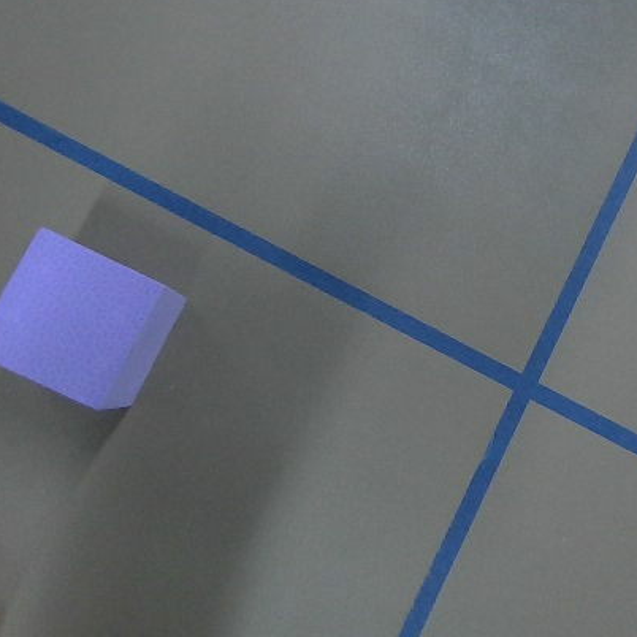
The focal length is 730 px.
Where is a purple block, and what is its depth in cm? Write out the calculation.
Pixel: (78, 324)
Edge pixels: (5, 287), (152, 361)
Size in the image = sqrt((152 - 5)**2 + (361 - 287)**2) = 165 px
True size ~ 7.4 cm
Depth = focal length * true size / size in the image = 730 * 7.4 / 165 = 32.7 cm
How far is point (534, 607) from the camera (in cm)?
38.1
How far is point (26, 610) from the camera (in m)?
0.352
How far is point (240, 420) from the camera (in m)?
0.377
